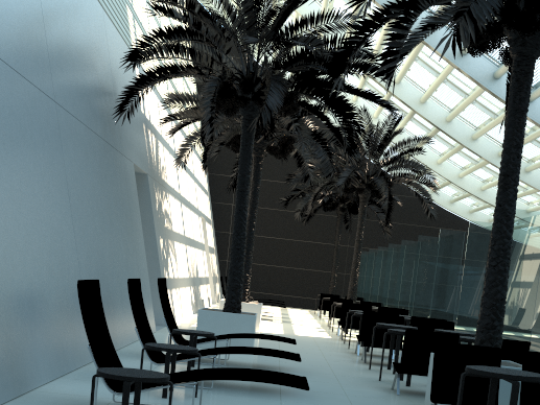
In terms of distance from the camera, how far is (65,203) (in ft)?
38.2

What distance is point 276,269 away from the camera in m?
40.8

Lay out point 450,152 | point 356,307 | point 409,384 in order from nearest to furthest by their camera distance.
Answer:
point 409,384
point 356,307
point 450,152

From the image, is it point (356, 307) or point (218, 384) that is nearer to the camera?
point (218, 384)

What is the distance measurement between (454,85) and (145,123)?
9025 millimetres

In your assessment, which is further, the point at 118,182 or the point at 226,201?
the point at 226,201

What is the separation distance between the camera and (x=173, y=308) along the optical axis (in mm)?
21551

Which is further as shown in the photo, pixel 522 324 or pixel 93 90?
pixel 93 90

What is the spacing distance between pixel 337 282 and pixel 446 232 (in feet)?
73.6

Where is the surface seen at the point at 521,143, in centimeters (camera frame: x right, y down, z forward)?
(286, -66, 1059)

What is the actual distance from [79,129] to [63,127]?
1.11 m

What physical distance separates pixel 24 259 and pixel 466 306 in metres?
8.60

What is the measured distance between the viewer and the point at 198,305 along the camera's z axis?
2829 centimetres

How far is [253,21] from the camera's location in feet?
51.9

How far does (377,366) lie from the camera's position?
1538 centimetres

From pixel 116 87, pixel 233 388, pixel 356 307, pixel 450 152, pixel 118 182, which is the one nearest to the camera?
pixel 233 388

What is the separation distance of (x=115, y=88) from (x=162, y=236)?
15.9 feet

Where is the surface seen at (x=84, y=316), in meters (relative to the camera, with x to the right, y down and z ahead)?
(-1.56, 0.96, 7.71)

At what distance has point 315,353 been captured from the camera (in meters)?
16.9

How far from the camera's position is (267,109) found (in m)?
14.7

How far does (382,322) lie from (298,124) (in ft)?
15.3

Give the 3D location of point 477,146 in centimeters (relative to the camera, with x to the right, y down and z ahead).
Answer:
(633, -166, 2840)

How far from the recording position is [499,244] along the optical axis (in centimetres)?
1045
